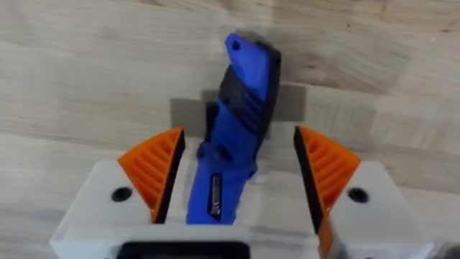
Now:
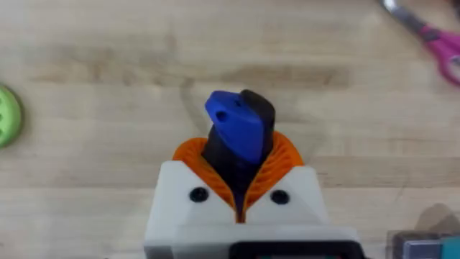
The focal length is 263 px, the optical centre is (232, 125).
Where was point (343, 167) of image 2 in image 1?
[420, 164]
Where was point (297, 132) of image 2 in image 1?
[367, 106]
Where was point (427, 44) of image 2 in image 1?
out of view
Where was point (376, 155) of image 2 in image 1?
out of view
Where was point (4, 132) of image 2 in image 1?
out of view
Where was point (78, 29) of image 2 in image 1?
out of view
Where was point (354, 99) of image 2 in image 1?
out of view
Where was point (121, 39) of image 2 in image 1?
out of view
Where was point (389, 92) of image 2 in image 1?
out of view
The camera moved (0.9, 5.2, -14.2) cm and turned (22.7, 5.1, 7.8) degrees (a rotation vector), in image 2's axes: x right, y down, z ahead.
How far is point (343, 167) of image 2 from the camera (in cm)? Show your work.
In image 1: (420, 164)
Lens distortion: small
With the camera's turn undone = (420, 164) rotated by (-22.7, -5.1, -7.8) degrees = (418, 249)
Disparity in y = 249 - 167 = 82 px
Pixels from centre = 249 - 125 = 124 px
Depth = (focal length * move down - pixels from centre * move ahead) / disparity = (263 * 5.2 - 124 * (-14.2)) / 82 = (1367.6 - (-1760.8)) / 82 = 3128.4 / 82 = 38.2 cm
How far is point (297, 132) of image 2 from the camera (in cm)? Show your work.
In image 1: (367, 106)
Lens distortion: small
With the camera's turn undone = (367, 106) rotated by (-22.7, -5.1, -7.8) degrees = (346, 194)
Disparity in y = 194 - 132 = 62 px
Pixels from centre = 194 - 125 = 69 px
Depth = (focal length * move down - pixels from centre * move ahead) / disparity = (263 * 5.2 - 69 * (-14.2)) / 62 = (1367.6 - (-979.8)) / 62 = 2347.4 / 62 = 37.9 cm
